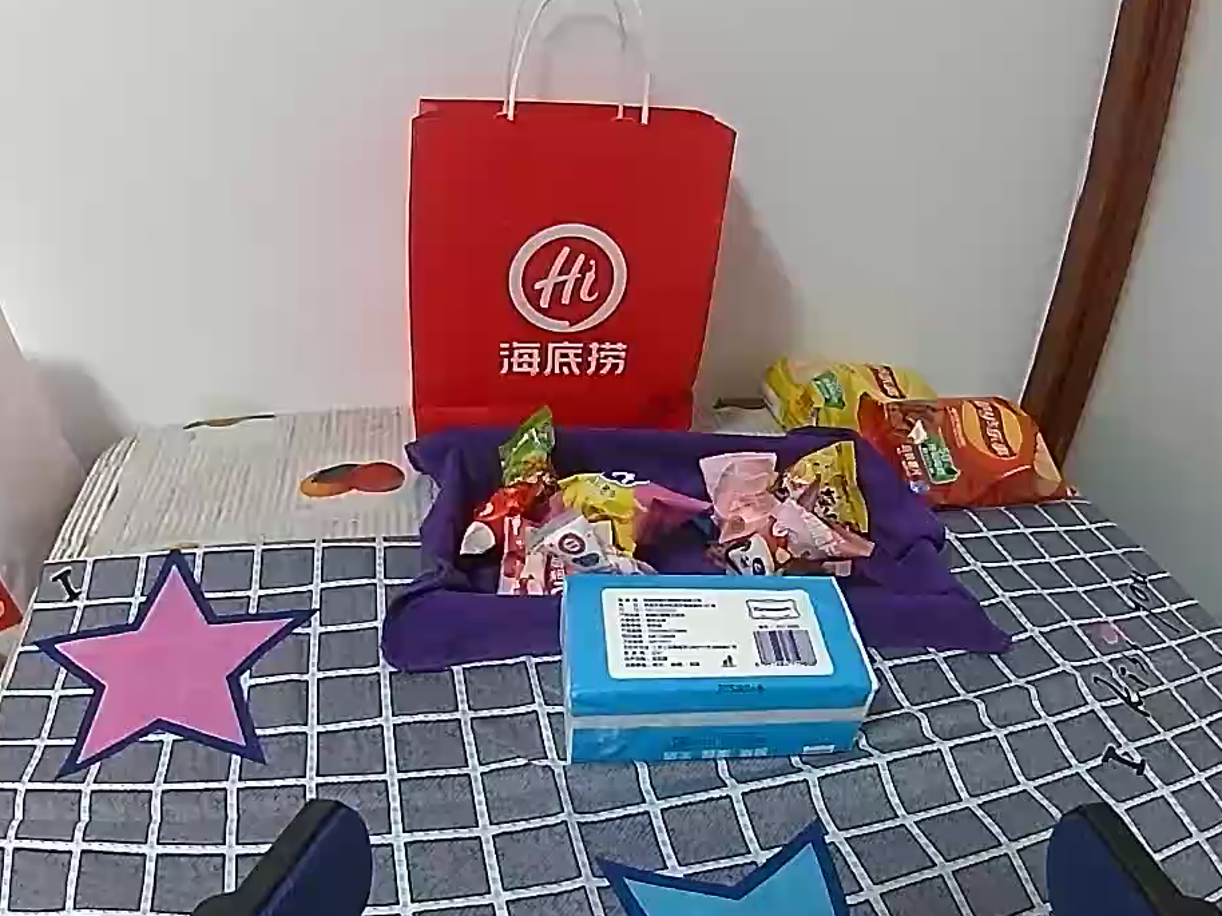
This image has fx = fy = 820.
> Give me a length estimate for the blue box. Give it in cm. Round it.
About 16 centimeters.
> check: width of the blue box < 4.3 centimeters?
No.
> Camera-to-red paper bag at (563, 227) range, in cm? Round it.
53 centimeters or so.
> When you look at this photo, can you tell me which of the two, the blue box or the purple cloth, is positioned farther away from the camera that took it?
The purple cloth is further.
